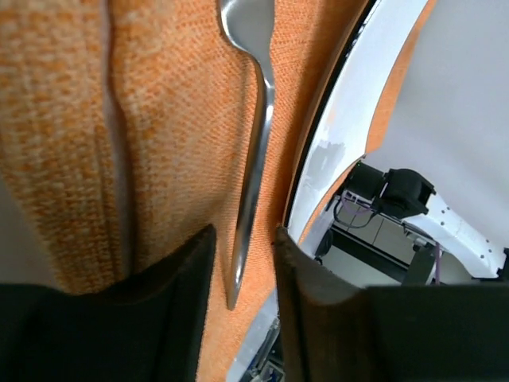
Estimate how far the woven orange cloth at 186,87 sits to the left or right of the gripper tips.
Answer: Left by 1.2 cm.
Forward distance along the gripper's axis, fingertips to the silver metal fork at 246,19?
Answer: Approximately 1.1 cm.
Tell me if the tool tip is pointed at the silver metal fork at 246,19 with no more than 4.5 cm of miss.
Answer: No.
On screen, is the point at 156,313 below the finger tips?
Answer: Yes.
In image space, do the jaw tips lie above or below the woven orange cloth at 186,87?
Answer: Below.
